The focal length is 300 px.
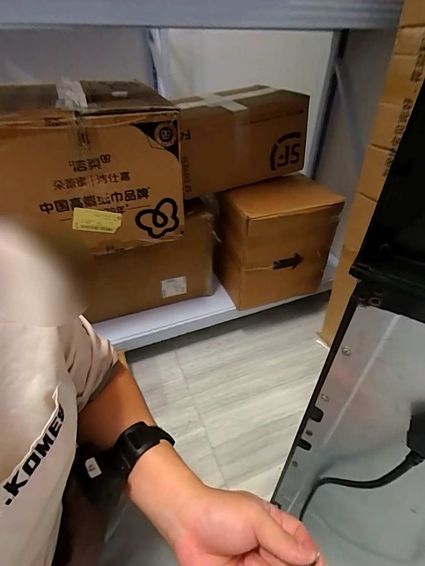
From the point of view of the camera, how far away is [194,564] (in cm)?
27.9

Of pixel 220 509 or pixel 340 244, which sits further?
pixel 340 244

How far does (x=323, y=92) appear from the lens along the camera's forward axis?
1.132 m

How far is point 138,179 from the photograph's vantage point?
2.262ft

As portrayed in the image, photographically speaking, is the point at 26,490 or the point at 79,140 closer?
the point at 26,490

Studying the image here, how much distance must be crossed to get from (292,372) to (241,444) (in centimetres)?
29.6

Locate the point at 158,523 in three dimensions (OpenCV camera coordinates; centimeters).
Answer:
(-5.3, 23.9, 30.1)

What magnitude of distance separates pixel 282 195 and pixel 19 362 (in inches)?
31.47

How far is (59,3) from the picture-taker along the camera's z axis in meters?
0.653

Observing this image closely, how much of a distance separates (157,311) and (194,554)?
0.824 m

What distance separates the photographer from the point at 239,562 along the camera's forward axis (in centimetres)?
28.6

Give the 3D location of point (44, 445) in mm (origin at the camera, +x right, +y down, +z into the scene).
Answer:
(-124, 120, 225)

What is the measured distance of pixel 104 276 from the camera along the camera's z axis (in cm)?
91.2

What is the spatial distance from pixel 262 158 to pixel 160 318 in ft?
2.026

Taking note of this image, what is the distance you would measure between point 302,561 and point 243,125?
91.7 cm

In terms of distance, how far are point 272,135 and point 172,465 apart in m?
0.870

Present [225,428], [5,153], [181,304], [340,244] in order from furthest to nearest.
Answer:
[340,244] > [181,304] > [225,428] > [5,153]

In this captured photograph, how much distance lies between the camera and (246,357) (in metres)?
1.089

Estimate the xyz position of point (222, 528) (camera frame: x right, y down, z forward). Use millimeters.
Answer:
(9, 225, 279)

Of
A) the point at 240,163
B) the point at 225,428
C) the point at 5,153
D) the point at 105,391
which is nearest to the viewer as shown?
the point at 105,391

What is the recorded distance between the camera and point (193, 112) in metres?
0.918

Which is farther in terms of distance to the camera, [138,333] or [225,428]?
[138,333]

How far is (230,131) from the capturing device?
896mm
